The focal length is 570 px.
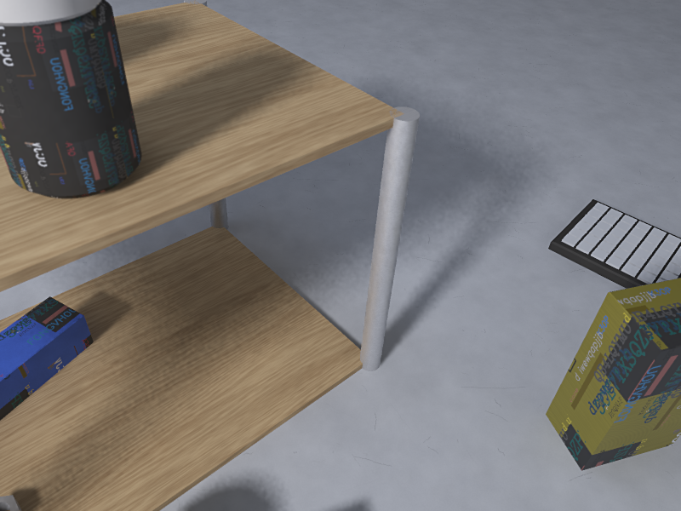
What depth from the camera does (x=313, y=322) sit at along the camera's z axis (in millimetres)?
602

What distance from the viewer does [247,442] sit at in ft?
1.625

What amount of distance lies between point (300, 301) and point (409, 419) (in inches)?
6.89

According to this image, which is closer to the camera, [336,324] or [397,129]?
[397,129]

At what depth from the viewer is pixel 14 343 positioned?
51.0 centimetres

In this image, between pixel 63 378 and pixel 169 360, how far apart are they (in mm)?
96

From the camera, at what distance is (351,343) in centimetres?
58.3

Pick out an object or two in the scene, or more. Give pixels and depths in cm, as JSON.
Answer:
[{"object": "box", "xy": [624, 378], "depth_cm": 43.0}]

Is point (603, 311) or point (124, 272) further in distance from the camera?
point (124, 272)

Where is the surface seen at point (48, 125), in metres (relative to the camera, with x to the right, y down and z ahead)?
(-0.136, -0.061, 0.268)

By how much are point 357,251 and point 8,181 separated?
44.0cm

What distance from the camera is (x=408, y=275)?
674mm

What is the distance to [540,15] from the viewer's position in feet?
4.546

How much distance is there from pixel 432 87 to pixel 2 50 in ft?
2.949

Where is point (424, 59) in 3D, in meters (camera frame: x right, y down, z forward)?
(0.168, -0.393, 1.152)

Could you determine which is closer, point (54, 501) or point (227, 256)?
point (54, 501)

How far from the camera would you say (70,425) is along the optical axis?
498 mm

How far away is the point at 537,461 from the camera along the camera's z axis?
0.505 metres
